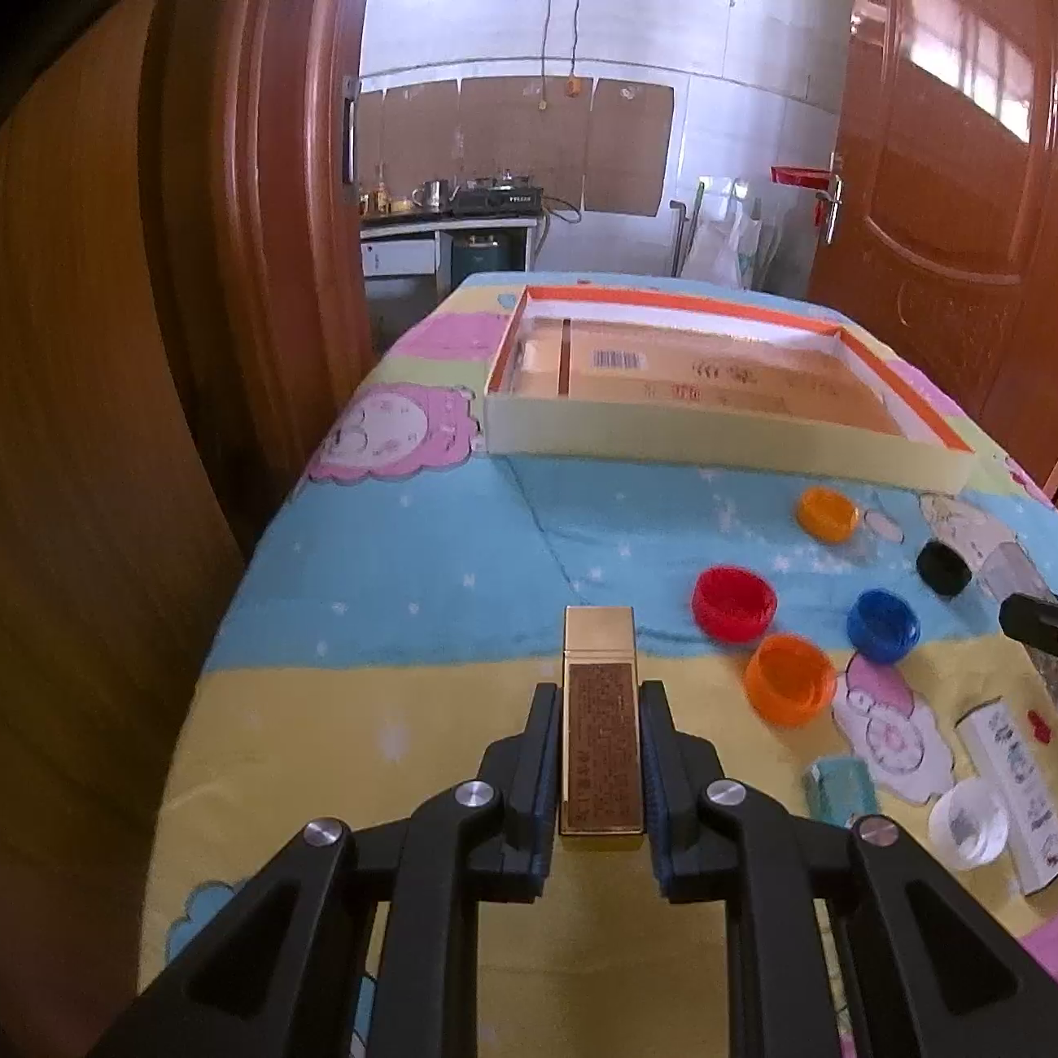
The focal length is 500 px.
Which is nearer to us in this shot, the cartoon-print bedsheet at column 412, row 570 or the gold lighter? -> gold lighter
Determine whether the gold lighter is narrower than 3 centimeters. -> yep
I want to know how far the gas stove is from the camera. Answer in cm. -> 130.0
